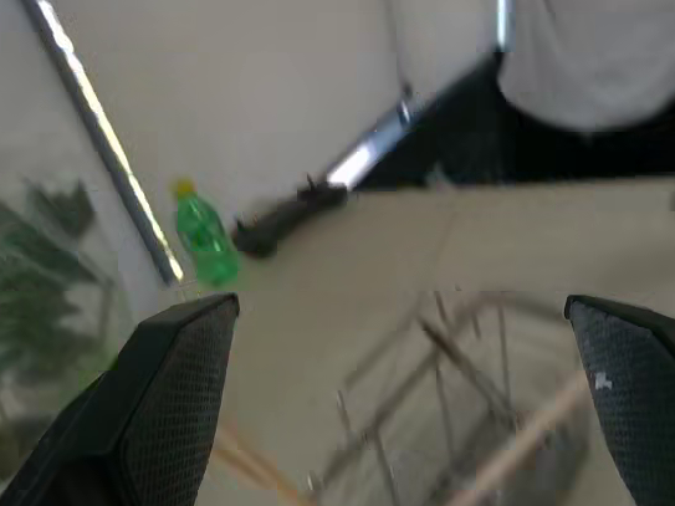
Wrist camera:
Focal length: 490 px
The spot at (610,451) has a depth from the camera of 88 millimetres.
The 3D distance between the spot at (221,250) and the spot at (399,446) comes to 424 millimetres.
The 3D distance between the spot at (610,451) and the spot at (151,284) comes to 813 millimetres.
The camera depth at the spot at (399,446) is 380 millimetres.
The spot at (149,225) and the spot at (132,182) are 73 millimetres apart.
